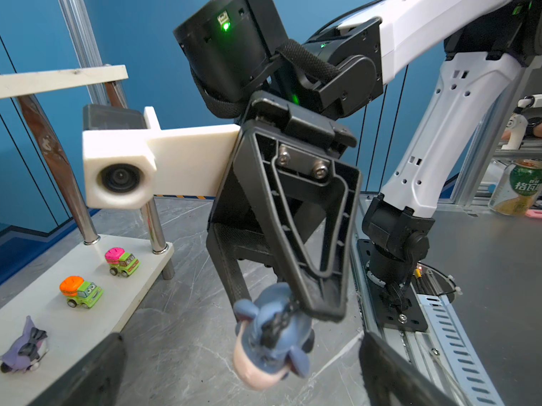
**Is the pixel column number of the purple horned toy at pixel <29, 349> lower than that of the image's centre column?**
Yes.

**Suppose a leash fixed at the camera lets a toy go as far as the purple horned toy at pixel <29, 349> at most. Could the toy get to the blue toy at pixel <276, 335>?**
Yes.

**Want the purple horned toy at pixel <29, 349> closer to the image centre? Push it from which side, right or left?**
Left.

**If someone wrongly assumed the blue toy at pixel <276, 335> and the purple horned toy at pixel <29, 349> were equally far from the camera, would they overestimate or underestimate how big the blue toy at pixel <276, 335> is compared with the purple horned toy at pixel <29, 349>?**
Overestimate.

